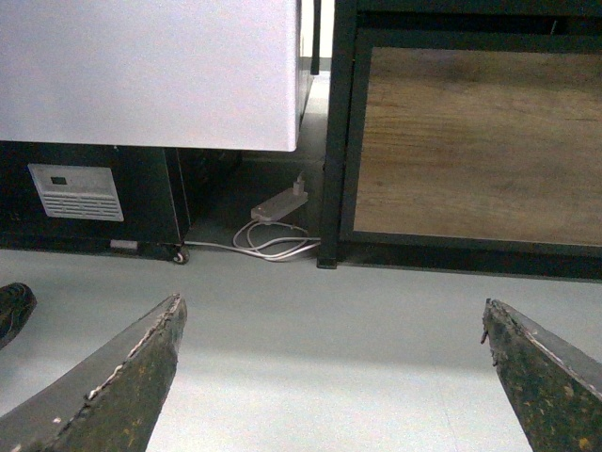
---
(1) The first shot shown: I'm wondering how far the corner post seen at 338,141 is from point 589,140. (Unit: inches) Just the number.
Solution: 20.2
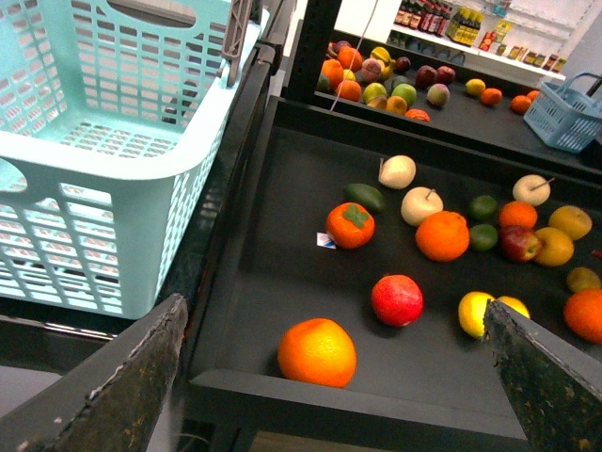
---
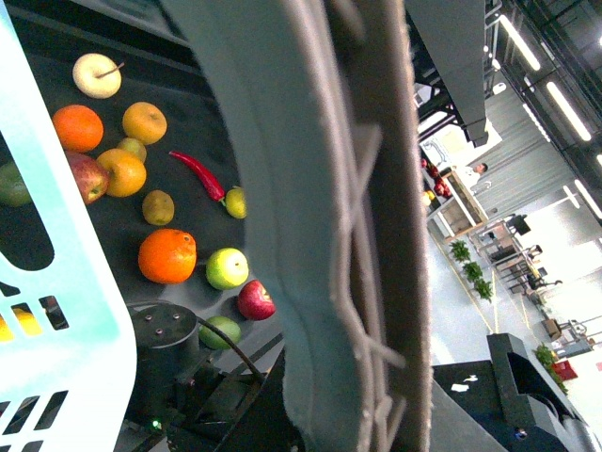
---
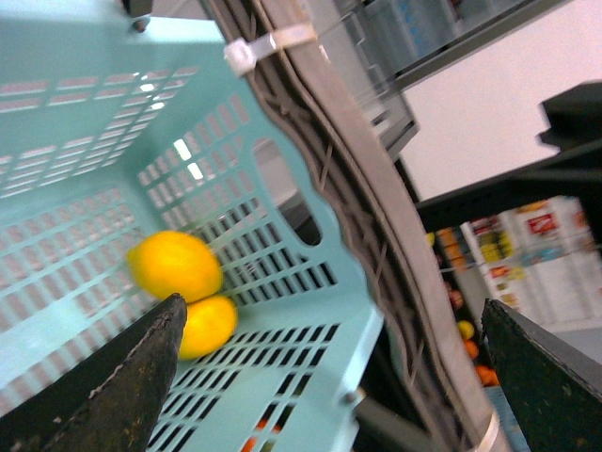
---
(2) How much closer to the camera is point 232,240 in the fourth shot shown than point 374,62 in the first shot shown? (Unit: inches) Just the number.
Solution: 13.6
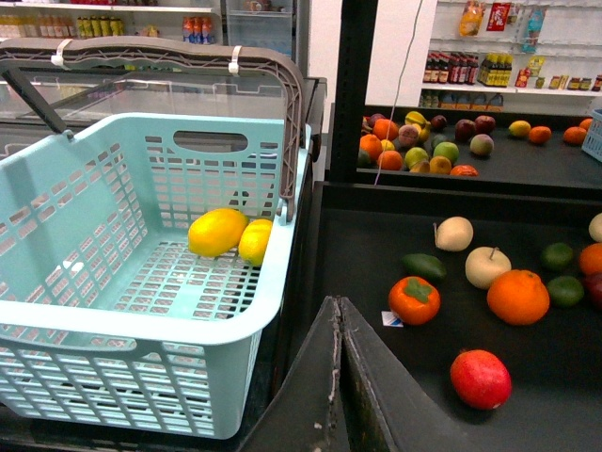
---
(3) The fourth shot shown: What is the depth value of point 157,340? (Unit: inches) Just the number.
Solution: 3.2
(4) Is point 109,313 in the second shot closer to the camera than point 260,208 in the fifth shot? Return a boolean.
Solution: true
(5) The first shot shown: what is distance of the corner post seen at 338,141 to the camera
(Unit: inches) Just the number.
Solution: 31.6
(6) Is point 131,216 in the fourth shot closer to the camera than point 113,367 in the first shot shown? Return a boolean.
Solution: false
